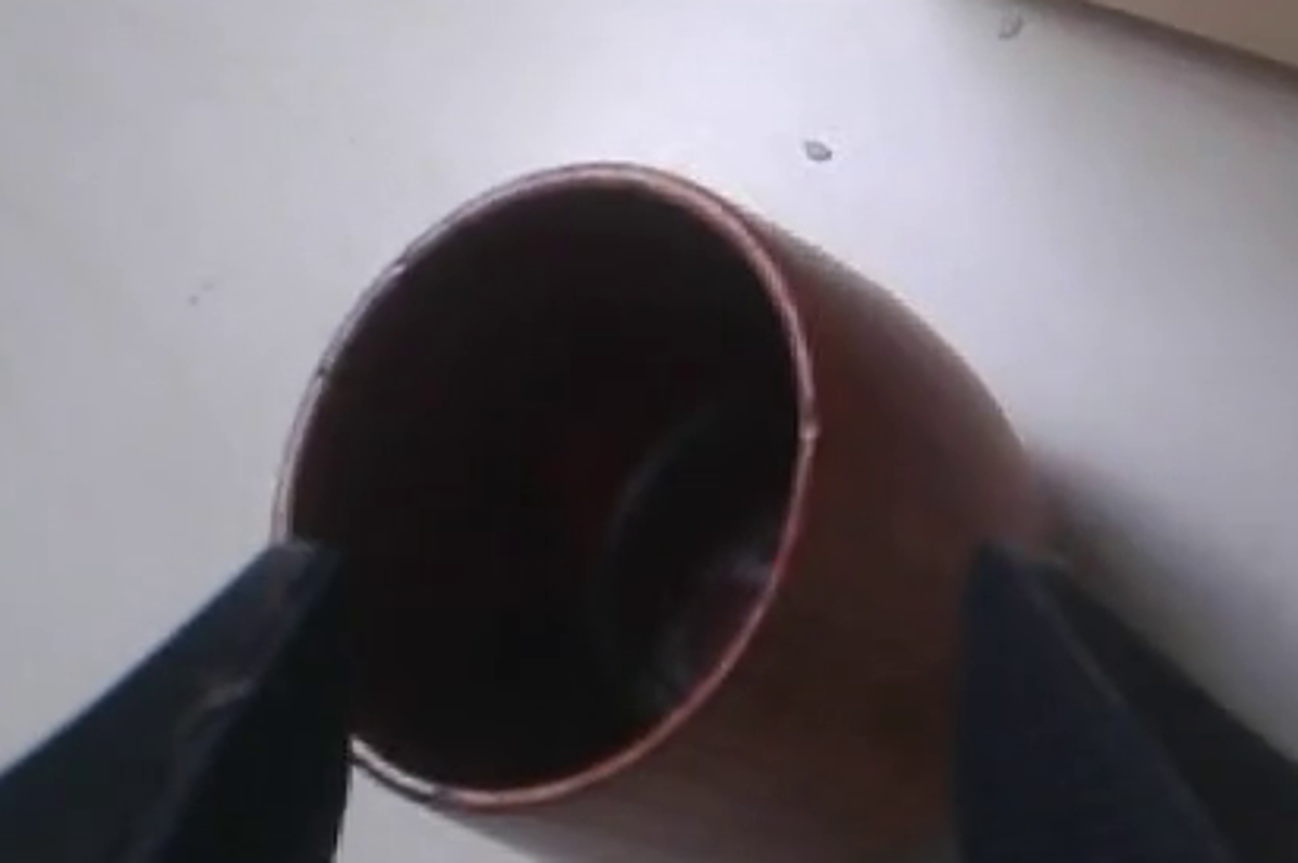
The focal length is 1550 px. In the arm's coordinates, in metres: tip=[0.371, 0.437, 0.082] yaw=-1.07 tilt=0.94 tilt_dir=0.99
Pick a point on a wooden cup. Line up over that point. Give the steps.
Wooden cup: at (609, 527)
Going straight down, the gripper lands at: (776, 687)
Gap right in the picture ≈ -0.051 m
Gap up in the picture ≈ 0.031 m
Picture right, in the arm's axes = (cos(yaw), sin(yaw)) = (cos(-1.07), sin(-1.07)) = (0.480, -0.877)
Picture up, in the arm's axes = (-sin(yaw), cos(yaw)) = (0.877, 0.480)
Move = gap right * picture right + gap up * picture up = -0.051 * (0.480, -0.877) + 0.031 * (0.877, 0.480) = (0.003, 0.060) m
Target = tip + move = (0.371, 0.437) + (0.003, 0.060) = (0.374, 0.497) m
Length of the move = sqrt(0.003^2 + 0.060^2) = 0.060 m
Lined up already (within 0.02 m)? 0.060 >= 0.02, so no
